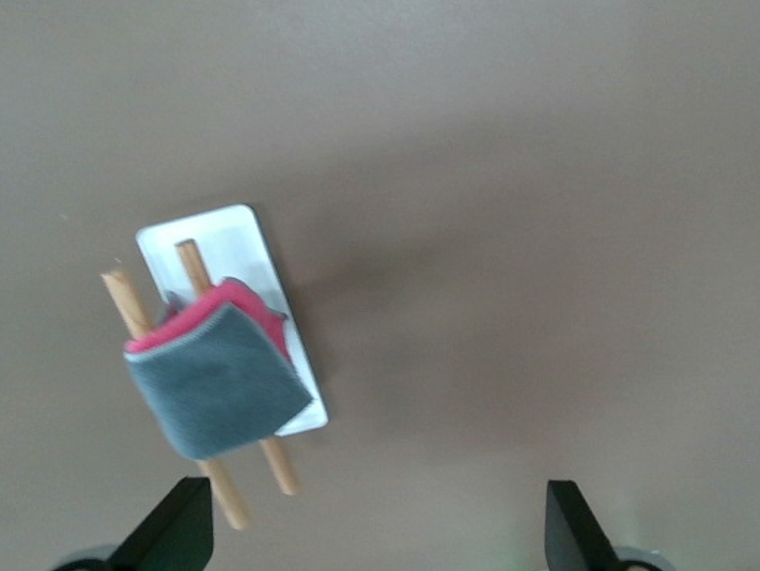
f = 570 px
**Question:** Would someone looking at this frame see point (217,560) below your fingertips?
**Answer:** yes

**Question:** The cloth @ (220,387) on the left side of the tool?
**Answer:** yes

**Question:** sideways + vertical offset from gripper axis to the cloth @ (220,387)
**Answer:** left: 13.8 centimeters, down: 4.3 centimeters

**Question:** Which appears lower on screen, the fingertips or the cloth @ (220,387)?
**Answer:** the fingertips

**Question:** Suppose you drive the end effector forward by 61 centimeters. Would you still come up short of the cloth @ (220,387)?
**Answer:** no

